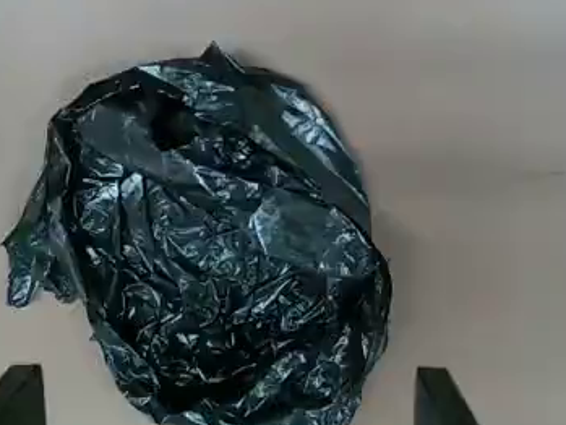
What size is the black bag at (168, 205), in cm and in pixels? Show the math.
Physical span ≈ 36.9 cm
Endpoints: (58, 114), (368, 370)
Apparent span = √((368 - 58)² + (370 - 114)²) = 402 px
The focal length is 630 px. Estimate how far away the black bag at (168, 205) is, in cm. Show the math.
Depth = focal length · physical span / apparent span = 630 · 36.9 / 402 = 57.8 cm
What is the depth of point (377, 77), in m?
0.569
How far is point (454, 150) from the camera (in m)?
0.589
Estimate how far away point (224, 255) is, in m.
0.605
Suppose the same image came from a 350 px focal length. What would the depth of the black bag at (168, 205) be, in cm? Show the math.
Depth = focal length · physical span / apparent span = 350 · 36.9 / 402 = 32.1 cm
